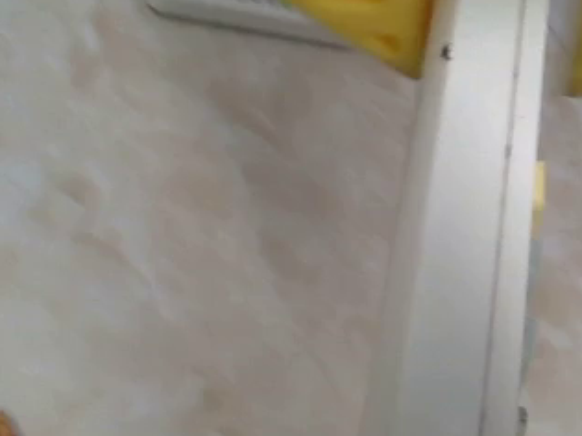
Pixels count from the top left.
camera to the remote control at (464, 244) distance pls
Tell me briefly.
Maybe 7.0 cm.
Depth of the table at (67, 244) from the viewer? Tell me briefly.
Roughly 27.7 cm.
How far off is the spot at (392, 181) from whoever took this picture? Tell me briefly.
I'd say 38.8 cm.
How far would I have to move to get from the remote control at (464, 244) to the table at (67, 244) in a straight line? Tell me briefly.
Best guess: 22.9 cm.
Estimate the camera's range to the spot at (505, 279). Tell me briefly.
Its depth is about 6.8 cm.
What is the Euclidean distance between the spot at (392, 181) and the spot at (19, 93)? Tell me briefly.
About 18.5 cm, straight-line.
